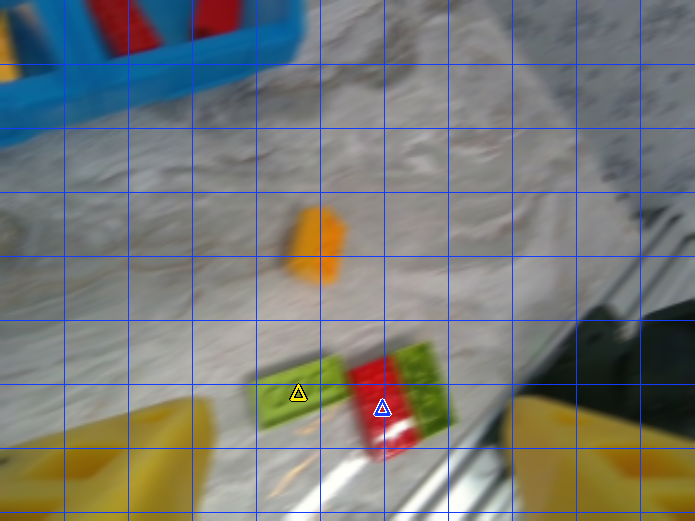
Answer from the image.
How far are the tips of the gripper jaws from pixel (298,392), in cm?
20.2

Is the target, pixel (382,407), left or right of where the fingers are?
right

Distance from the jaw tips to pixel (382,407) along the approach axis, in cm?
15.2

